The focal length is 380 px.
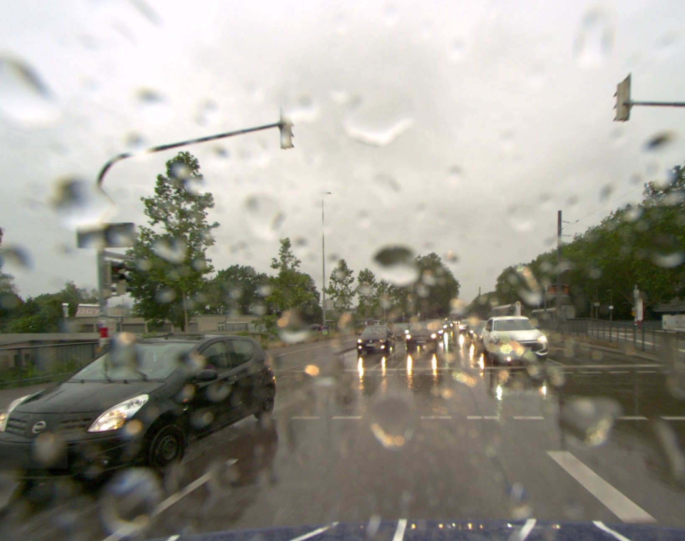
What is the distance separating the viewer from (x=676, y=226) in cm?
3773

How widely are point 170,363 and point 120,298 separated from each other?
5646mm

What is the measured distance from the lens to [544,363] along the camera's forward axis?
11.8 m

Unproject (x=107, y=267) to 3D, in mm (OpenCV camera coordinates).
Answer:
(-5594, 51, 10480)

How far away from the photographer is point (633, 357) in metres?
12.2

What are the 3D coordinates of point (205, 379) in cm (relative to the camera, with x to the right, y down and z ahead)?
(-181, 152, 538)

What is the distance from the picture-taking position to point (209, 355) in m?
6.97

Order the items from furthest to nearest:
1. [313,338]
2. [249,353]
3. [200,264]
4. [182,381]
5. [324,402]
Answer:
[313,338] > [200,264] > [324,402] > [249,353] > [182,381]

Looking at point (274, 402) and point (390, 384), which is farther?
point (390, 384)

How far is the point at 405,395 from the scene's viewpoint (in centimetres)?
822

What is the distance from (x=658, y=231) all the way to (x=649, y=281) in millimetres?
6315

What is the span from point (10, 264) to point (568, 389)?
141 ft

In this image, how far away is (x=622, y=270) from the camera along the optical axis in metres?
53.0

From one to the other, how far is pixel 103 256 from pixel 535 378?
11.7m

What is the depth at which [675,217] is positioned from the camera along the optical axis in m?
38.6

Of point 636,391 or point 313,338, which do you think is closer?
point 636,391

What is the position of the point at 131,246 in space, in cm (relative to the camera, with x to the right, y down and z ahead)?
(-508, -48, 1061)

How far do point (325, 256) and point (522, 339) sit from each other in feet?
74.1

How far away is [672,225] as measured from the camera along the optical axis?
124 ft

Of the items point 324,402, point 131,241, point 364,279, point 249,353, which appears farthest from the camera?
point 364,279

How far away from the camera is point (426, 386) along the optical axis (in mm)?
9315

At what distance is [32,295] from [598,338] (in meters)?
78.8
